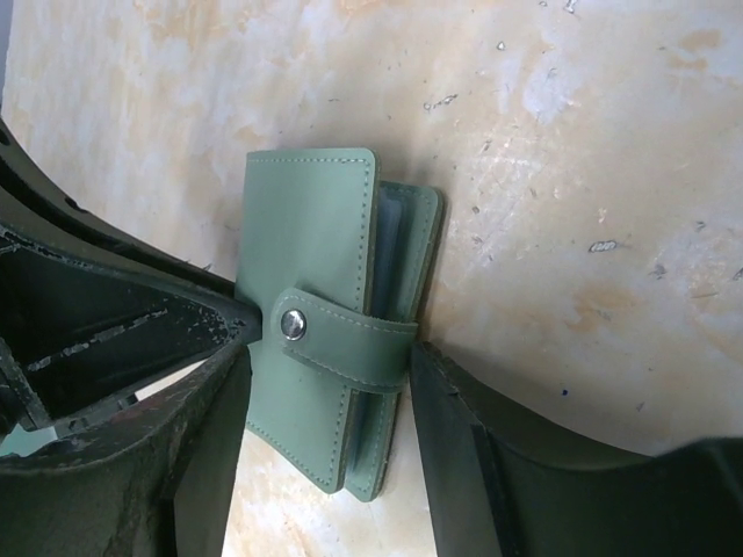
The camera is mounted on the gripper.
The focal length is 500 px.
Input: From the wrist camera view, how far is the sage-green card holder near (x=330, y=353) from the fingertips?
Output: About 0.3 centimeters
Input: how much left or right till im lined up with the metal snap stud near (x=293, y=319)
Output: 1.3 centimeters to the left
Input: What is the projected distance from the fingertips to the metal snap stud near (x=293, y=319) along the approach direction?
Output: About 1.3 centimeters
